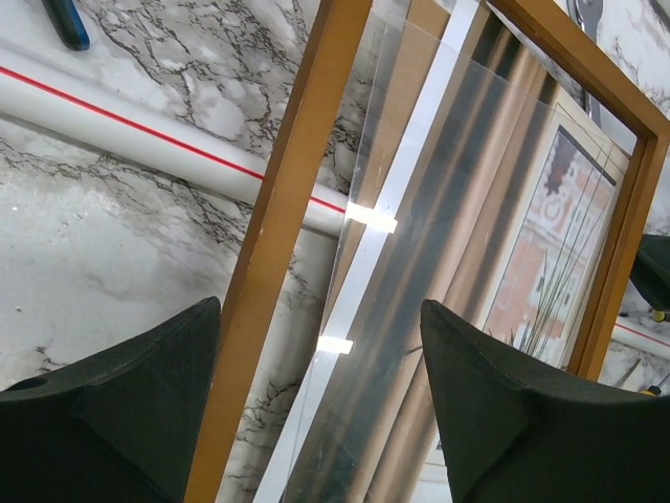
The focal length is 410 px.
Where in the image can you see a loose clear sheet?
(440,210)

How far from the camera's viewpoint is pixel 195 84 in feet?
0.710

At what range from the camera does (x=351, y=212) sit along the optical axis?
0.234 m

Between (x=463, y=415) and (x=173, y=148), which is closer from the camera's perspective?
(x=463, y=415)

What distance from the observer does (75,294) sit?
0.636ft

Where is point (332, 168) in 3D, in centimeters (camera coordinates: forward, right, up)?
(26.2, -0.4, 5.6)

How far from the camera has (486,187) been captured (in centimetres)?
28.5

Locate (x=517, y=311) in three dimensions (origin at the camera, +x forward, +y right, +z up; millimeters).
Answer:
(322, 141, -43)

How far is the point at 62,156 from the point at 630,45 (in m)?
0.547

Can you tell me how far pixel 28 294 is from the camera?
185mm

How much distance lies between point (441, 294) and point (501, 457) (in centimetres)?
20.5

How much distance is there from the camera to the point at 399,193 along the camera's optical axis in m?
0.247

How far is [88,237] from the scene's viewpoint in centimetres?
19.5

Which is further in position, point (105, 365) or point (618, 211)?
point (618, 211)

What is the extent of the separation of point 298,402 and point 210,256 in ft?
0.317

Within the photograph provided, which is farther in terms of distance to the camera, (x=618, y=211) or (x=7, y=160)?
(x=618, y=211)

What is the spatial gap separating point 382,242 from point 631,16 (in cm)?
43.3

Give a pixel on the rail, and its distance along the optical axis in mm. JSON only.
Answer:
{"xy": [304, 136], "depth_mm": 201}

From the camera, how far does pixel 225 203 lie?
0.228m
